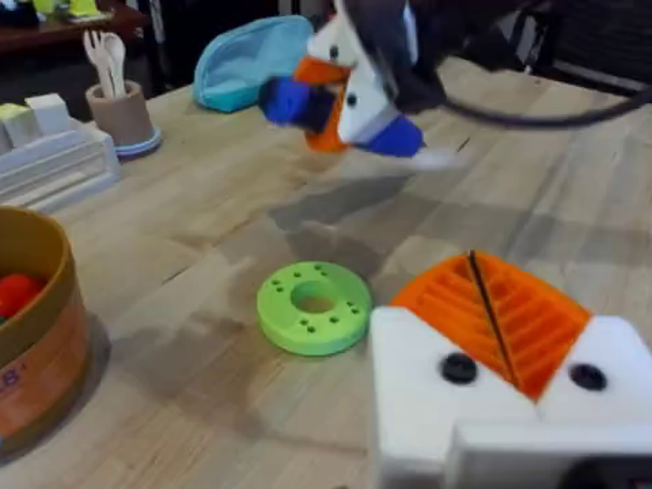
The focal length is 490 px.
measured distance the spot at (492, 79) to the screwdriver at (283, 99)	57 centimeters
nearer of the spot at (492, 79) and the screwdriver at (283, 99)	The screwdriver at (283, 99)
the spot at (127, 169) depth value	56 centimeters
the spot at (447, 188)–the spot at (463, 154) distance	9 centimeters
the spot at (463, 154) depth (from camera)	62 centimeters
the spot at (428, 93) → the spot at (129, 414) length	30 centimeters
